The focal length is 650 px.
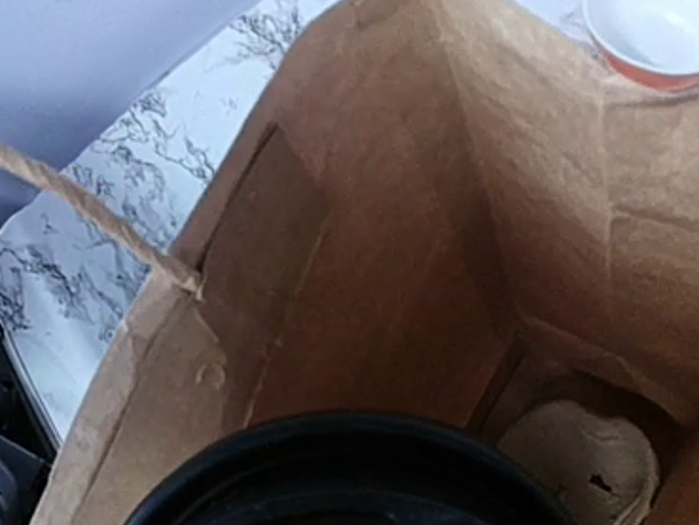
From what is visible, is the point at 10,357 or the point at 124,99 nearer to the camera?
the point at 10,357

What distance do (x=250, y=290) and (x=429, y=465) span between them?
0.070 metres

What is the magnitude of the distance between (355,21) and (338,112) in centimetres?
2.3

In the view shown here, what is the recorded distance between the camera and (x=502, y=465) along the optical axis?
90mm

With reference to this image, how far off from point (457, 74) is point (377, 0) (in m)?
0.039

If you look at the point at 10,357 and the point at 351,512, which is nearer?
the point at 351,512

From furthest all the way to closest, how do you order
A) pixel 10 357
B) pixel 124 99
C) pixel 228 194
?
pixel 124 99
pixel 10 357
pixel 228 194

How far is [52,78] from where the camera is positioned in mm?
567

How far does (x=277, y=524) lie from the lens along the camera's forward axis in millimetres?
81

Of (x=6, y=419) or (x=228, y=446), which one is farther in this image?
(x=6, y=419)

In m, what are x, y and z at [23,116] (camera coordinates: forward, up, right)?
(0.572, 0.148, -0.313)

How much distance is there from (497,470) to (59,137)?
0.622m

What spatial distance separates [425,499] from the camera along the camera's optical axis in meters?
0.081

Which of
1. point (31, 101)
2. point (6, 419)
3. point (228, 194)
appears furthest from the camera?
point (31, 101)

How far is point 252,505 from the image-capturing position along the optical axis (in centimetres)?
8.2

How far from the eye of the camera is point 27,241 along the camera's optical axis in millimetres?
558

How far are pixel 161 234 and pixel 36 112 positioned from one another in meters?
0.207

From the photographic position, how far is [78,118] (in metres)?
0.604

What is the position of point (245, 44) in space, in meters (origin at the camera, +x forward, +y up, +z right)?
(0.579, 0.202, -0.095)

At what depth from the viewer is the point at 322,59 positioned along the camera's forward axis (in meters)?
0.138

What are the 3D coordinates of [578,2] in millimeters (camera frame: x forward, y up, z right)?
(505, 223, 193)

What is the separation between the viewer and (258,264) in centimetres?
14.7
